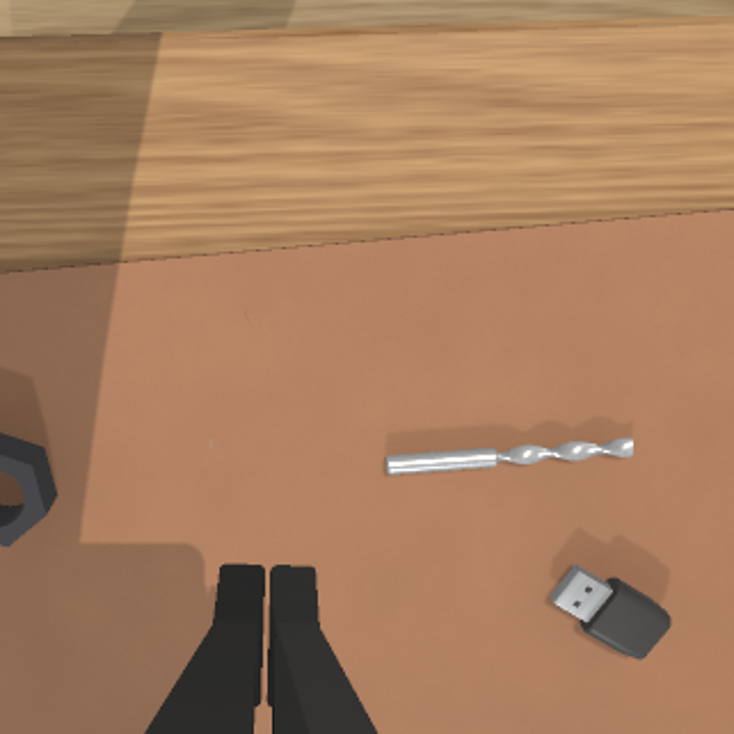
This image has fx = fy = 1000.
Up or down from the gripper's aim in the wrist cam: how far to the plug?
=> Target offset 66 mm down.
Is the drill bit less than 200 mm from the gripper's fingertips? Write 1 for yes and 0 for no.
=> 1
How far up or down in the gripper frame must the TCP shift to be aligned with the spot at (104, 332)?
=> Around 12 mm up, I think.
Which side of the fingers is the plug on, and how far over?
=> Should be 95 mm to the right.
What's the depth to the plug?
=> The depth is 278 mm.
